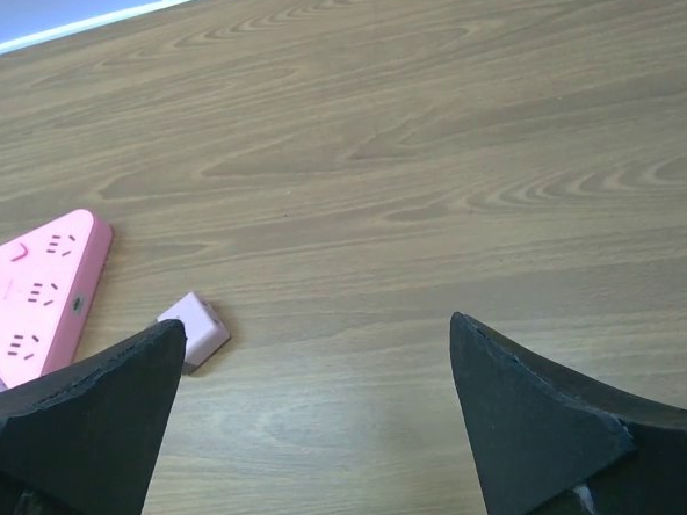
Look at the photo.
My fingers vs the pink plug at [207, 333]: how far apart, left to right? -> 7.9 cm to the left
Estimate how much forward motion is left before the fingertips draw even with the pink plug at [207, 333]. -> Approx. 8.5 cm
